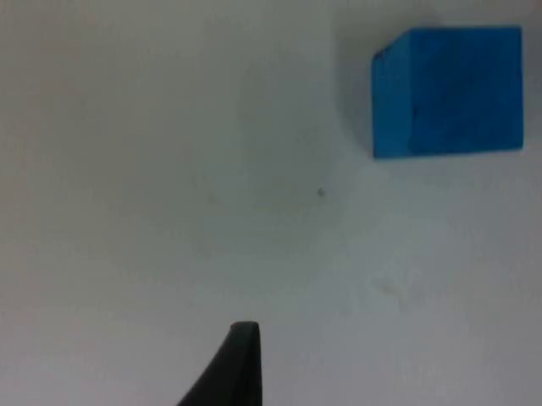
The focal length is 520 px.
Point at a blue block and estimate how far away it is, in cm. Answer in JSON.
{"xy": [449, 84], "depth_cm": 20.3}
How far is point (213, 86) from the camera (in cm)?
24.9
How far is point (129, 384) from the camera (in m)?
0.246
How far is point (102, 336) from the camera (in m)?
0.243
